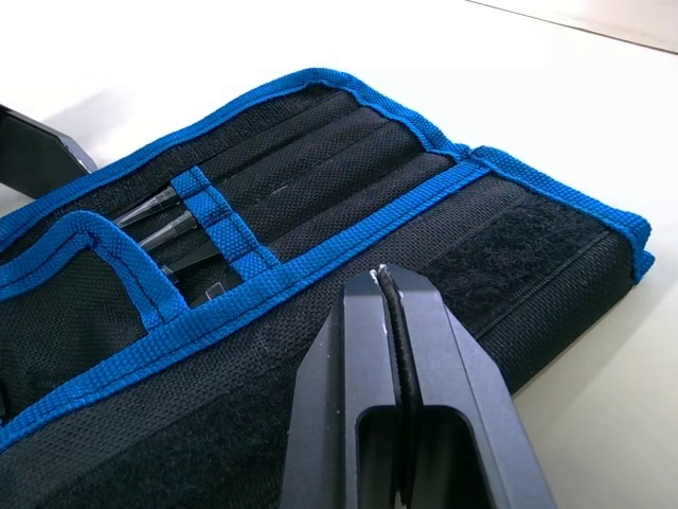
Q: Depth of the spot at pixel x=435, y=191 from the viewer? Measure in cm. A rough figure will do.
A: 13 centimetres
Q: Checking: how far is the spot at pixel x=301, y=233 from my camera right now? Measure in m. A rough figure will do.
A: 0.13 metres
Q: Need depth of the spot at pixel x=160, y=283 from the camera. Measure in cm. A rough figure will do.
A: 12 centimetres
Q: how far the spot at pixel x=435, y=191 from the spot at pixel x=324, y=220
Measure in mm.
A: 36 millimetres
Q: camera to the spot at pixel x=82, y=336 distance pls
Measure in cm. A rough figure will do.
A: 12 centimetres
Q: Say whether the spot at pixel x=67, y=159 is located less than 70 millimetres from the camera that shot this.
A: no
